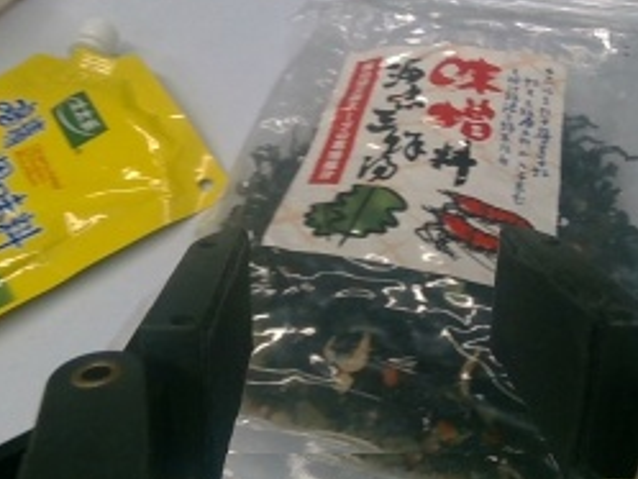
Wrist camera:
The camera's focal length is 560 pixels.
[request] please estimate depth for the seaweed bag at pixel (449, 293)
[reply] The camera is 177 mm from the seaweed bag at pixel (449, 293).
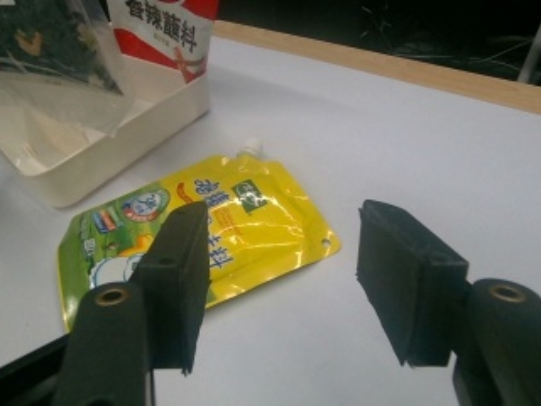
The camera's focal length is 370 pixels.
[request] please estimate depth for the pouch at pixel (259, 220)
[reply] The camera is 288 mm from the pouch at pixel (259, 220).
